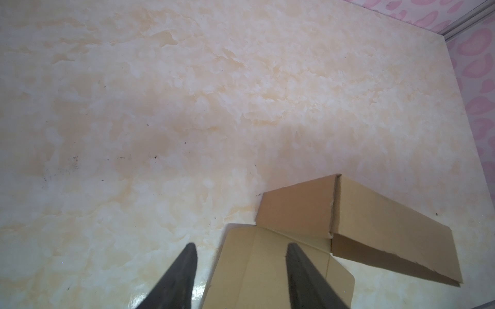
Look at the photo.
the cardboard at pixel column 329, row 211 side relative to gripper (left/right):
right
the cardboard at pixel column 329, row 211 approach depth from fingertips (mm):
50
